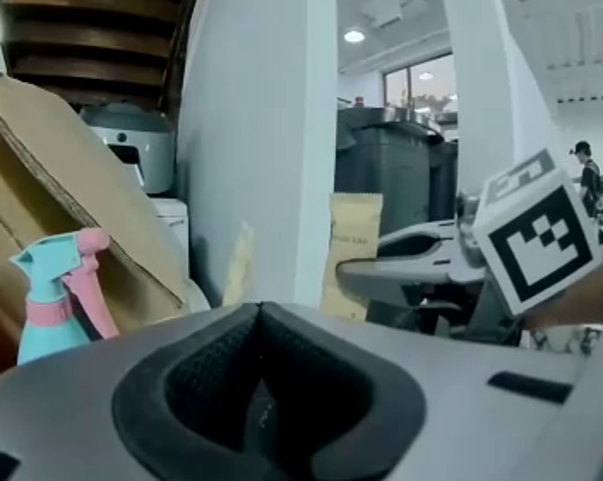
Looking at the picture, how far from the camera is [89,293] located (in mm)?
126

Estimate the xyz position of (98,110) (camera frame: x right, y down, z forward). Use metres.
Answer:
(-0.889, -0.542, 0.821)

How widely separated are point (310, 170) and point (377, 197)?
36.0 centimetres

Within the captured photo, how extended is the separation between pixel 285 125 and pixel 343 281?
483 millimetres

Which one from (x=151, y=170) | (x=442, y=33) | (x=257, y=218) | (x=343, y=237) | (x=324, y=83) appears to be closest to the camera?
(x=343, y=237)

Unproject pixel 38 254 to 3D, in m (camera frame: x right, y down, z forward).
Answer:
(-0.160, 0.018, 0.114)

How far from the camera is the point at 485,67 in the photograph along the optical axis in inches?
32.75

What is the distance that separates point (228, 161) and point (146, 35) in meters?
1.283

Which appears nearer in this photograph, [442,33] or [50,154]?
[50,154]

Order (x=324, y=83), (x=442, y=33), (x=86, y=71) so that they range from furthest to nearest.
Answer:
(x=442, y=33) > (x=86, y=71) > (x=324, y=83)

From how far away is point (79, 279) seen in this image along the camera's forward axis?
0.403ft

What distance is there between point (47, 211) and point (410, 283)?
0.881ft

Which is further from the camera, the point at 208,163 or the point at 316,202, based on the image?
the point at 208,163

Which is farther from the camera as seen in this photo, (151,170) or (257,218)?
(151,170)

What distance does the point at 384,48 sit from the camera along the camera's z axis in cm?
528.2

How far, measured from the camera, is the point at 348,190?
2.645 ft

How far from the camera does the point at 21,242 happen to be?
0.123 metres

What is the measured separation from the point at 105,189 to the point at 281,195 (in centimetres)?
44.6

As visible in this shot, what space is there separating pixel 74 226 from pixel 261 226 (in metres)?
0.587

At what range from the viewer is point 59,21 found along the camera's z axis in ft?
2.622

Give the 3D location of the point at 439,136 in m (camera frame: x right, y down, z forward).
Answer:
(0.531, -0.368, 0.880)

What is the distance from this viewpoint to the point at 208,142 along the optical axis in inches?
45.76

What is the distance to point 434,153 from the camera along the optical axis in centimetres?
120.3
